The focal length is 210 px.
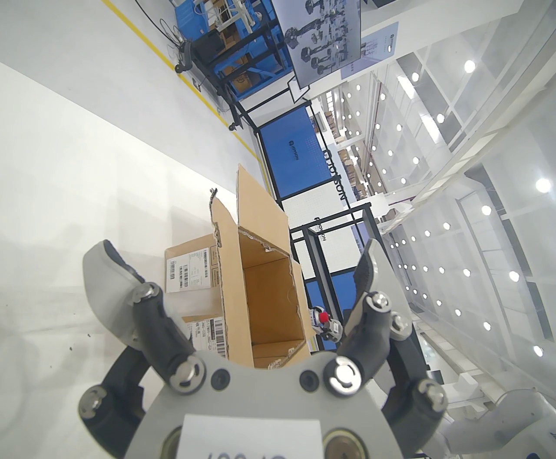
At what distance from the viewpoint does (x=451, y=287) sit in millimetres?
5936

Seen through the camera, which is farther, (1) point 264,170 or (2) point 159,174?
(1) point 264,170

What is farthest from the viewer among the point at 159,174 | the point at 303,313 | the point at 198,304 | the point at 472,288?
the point at 472,288

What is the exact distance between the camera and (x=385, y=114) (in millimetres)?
5092

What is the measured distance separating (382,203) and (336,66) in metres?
3.496

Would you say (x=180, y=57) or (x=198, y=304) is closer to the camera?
(x=198, y=304)

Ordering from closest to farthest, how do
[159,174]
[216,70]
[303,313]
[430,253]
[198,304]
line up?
[198,304] < [159,174] < [303,313] < [216,70] < [430,253]

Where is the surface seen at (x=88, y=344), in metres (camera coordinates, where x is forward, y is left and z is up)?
(0.239, 0.216, -0.136)

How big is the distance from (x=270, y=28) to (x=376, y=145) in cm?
500.9

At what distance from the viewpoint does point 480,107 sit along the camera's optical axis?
3.538 metres

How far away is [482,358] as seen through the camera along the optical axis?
5216 mm

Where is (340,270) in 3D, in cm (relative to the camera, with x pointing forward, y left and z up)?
(311.7, -113.1, -55.4)

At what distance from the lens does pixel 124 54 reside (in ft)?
4.399

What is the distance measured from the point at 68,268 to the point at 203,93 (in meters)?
2.742

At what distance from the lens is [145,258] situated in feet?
1.153

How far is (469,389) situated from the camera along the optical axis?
4.947m

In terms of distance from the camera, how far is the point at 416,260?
6480mm

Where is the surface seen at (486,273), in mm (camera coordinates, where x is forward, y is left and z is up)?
(4667, -5344, -963)

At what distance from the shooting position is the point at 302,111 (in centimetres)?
357.5

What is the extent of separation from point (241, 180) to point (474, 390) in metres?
8.428

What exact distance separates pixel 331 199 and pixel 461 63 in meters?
3.633

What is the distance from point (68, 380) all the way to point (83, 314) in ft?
0.240

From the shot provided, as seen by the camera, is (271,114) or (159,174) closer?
(159,174)
